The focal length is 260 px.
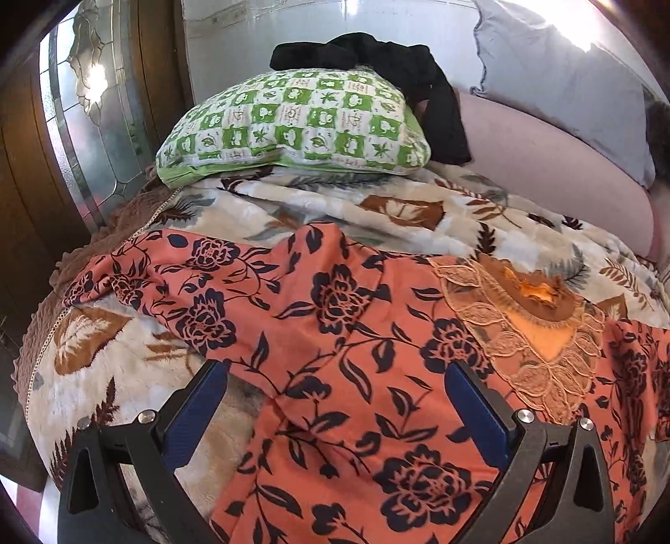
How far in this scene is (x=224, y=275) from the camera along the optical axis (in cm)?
26.0

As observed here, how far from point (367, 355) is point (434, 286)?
10.7 cm

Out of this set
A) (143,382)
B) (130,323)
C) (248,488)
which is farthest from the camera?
(130,323)

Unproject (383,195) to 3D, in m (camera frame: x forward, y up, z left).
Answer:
(0.389, 0.147, -0.080)

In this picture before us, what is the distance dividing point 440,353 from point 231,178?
44.3 centimetres

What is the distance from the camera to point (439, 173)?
0.424 meters

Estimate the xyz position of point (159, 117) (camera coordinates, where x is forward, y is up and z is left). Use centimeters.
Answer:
(61.7, 62.1, 63.5)

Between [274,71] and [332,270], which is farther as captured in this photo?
[274,71]

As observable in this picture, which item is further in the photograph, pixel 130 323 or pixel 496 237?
pixel 496 237

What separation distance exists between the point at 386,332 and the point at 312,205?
0.210m

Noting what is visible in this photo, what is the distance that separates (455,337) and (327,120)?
0.340 meters

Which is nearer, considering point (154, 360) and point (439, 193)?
point (154, 360)

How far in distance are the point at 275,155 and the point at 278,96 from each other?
10.4cm

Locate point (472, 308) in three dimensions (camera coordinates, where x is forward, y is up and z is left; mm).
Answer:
(232, -22, -140)

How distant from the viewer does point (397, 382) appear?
0.180m

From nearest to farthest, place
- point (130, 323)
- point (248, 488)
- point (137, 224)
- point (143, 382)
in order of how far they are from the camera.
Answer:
point (248, 488), point (143, 382), point (130, 323), point (137, 224)

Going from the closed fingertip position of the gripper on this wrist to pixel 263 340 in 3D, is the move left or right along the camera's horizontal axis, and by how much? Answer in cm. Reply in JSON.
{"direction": "left", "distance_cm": 5.5}

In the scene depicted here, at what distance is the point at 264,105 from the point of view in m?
0.322

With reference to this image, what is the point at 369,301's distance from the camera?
0.773 feet

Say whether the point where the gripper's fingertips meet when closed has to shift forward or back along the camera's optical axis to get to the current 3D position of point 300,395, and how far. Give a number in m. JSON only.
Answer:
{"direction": "forward", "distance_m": 0.036}

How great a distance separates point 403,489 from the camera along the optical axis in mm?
126

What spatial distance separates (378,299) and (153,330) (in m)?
0.235

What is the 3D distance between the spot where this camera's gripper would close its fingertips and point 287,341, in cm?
6.9

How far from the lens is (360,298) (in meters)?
0.236

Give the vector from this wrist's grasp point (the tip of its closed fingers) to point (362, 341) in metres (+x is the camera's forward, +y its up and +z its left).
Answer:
(0.074, -0.009, -0.023)

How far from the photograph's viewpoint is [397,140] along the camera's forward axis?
32.6 centimetres

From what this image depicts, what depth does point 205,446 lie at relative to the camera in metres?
0.144
